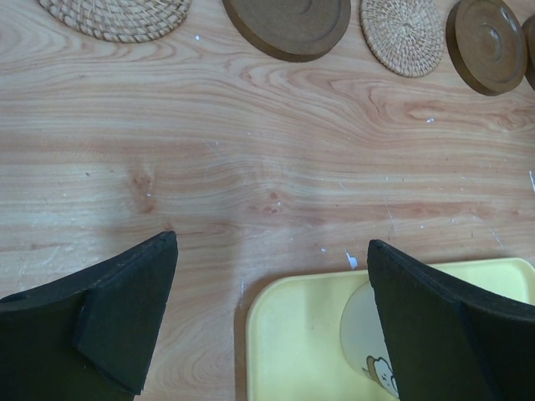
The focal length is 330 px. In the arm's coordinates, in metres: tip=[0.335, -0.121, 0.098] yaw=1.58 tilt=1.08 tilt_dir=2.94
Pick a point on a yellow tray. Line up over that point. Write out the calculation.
Yellow tray: at (296, 361)
Spot straight below the gripper: (228, 248)
Error right in the picture ≈ 0.053 m
Error up in the picture ≈ -0.080 m
Picture right, in the arm's axes = (cos(yaw), sin(yaw)) = (cos(1.58), sin(1.58)) = (-0.009, 1.000)
Picture up, in the arm's axes = (-sin(yaw), cos(yaw)) = (-1.000, -0.009)
Move = error right * picture right + error up * picture up = 0.053 * (-0.009, 1.000) + (-0.080) * (-1.000, -0.009) = (0.080, 0.054) m
Goal = tip + move = (0.335, -0.121) + (0.080, 0.054) = (0.415, -0.067) m
Distance to move = sqrt(0.080^2 + 0.054^2) = 0.097 m
Lined up before the move (within 0.02 m)? 0.097 >= 0.02, so no
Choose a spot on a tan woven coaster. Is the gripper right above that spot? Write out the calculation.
Tan woven coaster: at (404, 31)
Spot straight below the gripper: (228, 248)
Error right in the picture ≈ 0.154 m
Error up in the picture ≈ 0.205 m
Picture right, in the arm's axes = (cos(yaw), sin(yaw)) = (cos(1.58), sin(1.58)) = (-0.009, 1.000)
Picture up, in the arm's axes = (-sin(yaw), cos(yaw)) = (-1.000, -0.009)
Move = error right * picture right + error up * picture up = 0.154 * (-0.009, 1.000) + 0.205 * (-1.000, -0.009) = (-0.206, 0.152) m
Goal = tip + move = (0.335, -0.121) + (-0.206, 0.152) = (0.129, 0.031) m
Distance to move = sqrt((-0.206)^2 + 0.152^2) = 0.256 m
Lined up (within 0.02 m)? 0.256 >= 0.02, so no
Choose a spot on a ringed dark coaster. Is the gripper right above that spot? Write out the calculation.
Ringed dark coaster: at (290, 29)
Spot straight below the gripper: (228, 248)
Error right in the picture ≈ 0.038 m
Error up in the picture ≈ 0.170 m
Picture right, in the arm's axes = (cos(yaw), sin(yaw)) = (cos(1.58), sin(1.58)) = (-0.009, 1.000)
Picture up, in the arm's axes = (-sin(yaw), cos(yaw)) = (-1.000, -0.009)
Move = error right * picture right + error up * picture up = 0.038 * (-0.009, 1.000) + 0.170 * (-1.000, -0.009) = (-0.170, 0.036) m
Goal = tip + move = (0.335, -0.121) + (-0.170, 0.036) = (0.165, -0.085) m
Distance to move = sqrt((-0.170)^2 + 0.036^2) = 0.174 m
Lined up (within 0.02 m)? 0.174 >= 0.02, so no
